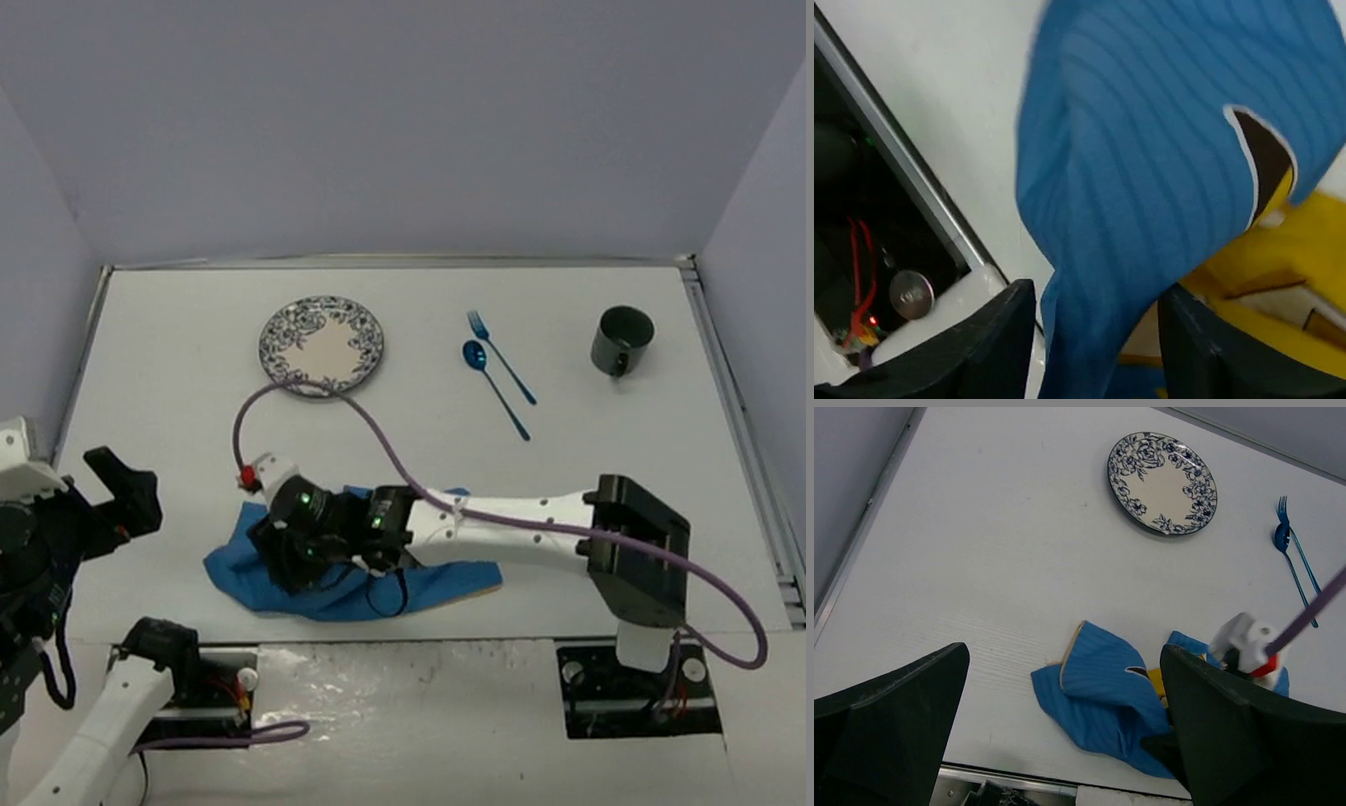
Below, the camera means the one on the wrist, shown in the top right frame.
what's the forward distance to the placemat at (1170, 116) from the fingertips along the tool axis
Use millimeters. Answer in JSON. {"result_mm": 49}
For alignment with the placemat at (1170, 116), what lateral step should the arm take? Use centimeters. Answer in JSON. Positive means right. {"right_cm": 2.5}
